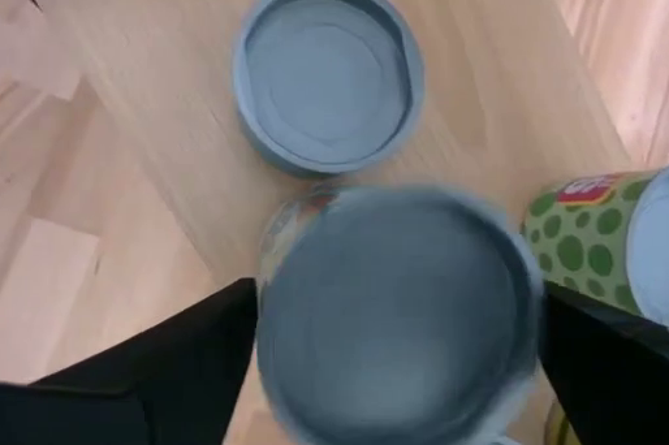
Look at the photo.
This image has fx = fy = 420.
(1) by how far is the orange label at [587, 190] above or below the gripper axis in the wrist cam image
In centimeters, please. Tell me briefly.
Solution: That's 0.9 cm up, gripper frame.
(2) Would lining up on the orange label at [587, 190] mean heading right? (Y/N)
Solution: Y
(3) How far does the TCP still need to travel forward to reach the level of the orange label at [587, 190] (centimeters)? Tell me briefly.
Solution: Roughly 6.4 cm ahead of the tips.
